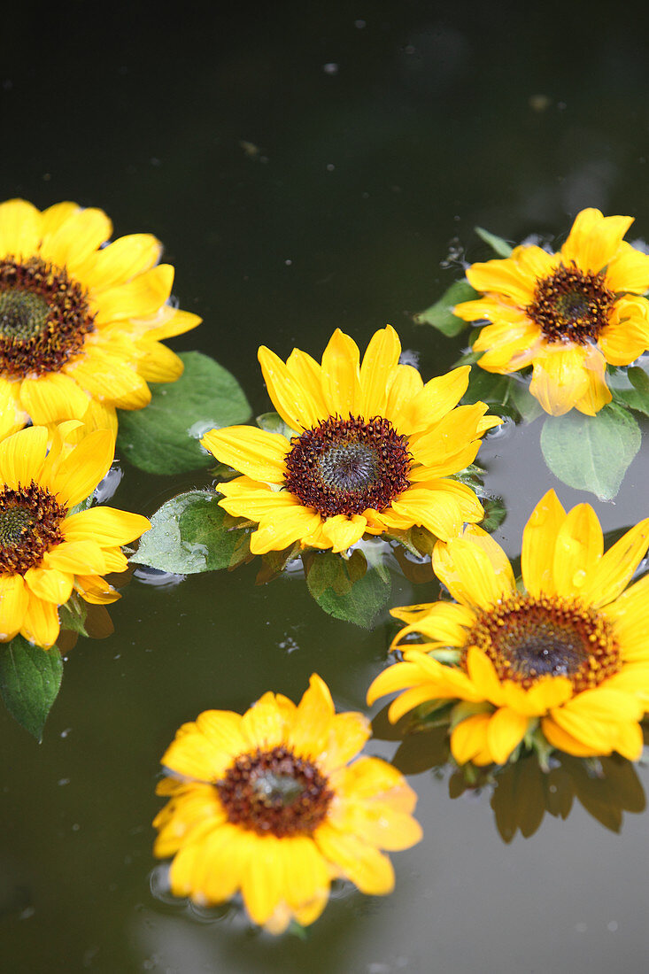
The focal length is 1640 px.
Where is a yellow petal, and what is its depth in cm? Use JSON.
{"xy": [541, 545], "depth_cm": 55.6}
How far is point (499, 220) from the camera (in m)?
0.697
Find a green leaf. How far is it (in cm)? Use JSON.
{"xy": [181, 418], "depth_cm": 63.6}
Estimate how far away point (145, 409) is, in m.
0.641
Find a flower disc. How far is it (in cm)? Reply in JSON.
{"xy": [546, 640], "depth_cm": 53.6}
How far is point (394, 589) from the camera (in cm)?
57.5
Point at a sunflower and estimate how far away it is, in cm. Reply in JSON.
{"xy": [352, 448], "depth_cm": 58.7}
